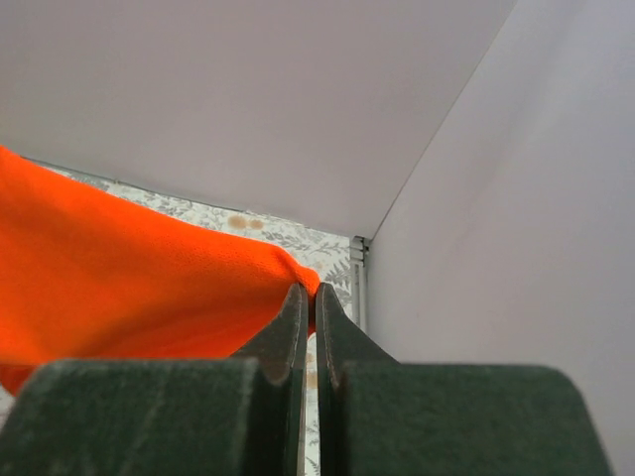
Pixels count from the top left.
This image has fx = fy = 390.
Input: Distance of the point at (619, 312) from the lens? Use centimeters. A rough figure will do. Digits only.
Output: 29
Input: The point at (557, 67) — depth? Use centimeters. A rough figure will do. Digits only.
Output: 43
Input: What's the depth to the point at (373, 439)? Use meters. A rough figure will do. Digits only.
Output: 0.03
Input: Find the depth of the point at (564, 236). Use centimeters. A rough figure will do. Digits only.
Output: 36
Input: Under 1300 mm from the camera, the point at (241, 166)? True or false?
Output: true
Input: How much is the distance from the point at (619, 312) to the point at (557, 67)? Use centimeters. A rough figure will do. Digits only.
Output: 28
